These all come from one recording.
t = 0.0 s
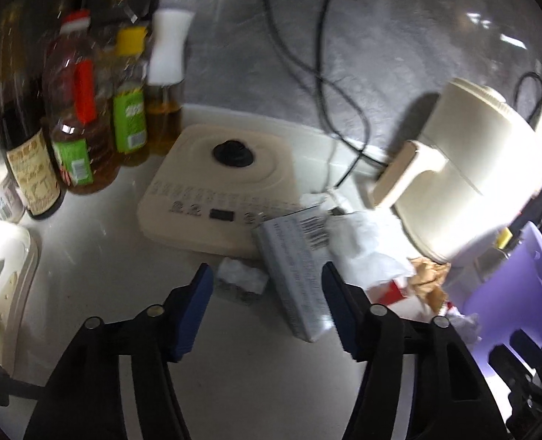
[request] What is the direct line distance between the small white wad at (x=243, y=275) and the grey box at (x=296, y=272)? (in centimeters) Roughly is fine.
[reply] 4
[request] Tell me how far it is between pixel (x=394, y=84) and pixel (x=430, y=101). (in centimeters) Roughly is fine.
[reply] 9
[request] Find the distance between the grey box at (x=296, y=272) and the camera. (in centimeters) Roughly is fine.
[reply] 18
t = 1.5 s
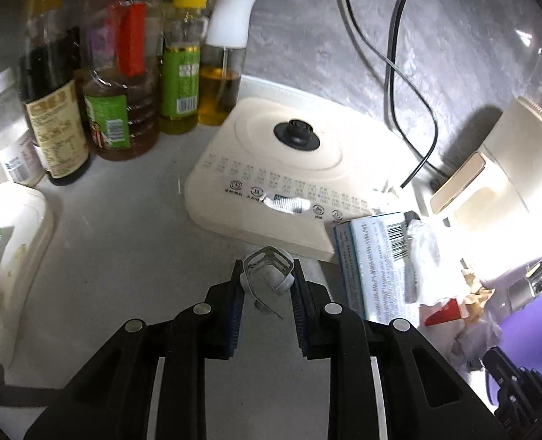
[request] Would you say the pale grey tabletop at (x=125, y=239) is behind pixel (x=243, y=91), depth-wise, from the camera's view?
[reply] no
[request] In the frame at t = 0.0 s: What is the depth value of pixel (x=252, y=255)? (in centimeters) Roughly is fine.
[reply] 20
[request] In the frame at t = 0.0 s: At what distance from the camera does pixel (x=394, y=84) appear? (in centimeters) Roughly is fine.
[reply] 29
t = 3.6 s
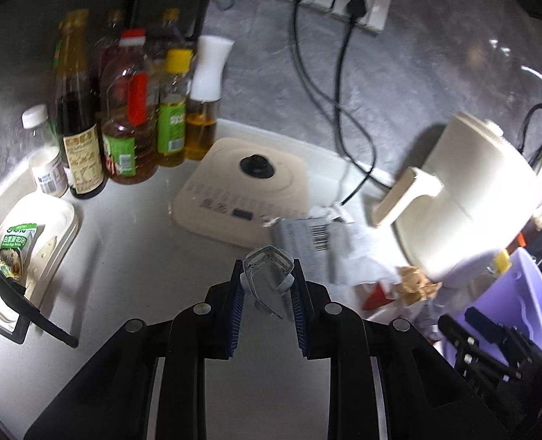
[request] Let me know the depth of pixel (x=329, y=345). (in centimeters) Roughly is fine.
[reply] 7
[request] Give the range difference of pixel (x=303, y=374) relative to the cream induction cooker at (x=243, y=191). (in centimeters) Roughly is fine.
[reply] -12
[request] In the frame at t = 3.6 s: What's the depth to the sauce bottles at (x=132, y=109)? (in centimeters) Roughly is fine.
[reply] 22
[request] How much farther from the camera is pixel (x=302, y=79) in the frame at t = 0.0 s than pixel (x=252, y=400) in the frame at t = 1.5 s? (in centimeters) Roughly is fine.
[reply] 19
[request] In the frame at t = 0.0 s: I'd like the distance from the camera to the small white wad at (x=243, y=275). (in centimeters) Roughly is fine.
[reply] 19
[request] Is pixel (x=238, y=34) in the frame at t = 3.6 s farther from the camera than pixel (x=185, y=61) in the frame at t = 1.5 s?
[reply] yes
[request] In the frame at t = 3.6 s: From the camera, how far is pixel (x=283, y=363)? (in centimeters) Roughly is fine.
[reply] 19
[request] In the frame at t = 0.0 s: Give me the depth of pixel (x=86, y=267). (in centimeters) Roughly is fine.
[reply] 16
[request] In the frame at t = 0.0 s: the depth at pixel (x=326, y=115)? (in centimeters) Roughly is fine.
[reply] 34
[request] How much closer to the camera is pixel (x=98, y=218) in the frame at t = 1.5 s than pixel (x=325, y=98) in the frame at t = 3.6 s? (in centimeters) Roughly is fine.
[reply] 19
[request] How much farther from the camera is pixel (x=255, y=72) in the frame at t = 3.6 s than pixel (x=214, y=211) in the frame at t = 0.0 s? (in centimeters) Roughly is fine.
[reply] 11
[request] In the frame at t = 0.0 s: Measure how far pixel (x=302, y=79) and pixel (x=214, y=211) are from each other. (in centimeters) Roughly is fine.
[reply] 25
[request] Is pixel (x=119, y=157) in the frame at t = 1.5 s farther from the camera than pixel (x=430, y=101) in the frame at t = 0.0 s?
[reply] no
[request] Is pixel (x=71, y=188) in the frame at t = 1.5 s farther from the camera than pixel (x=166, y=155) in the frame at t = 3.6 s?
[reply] no
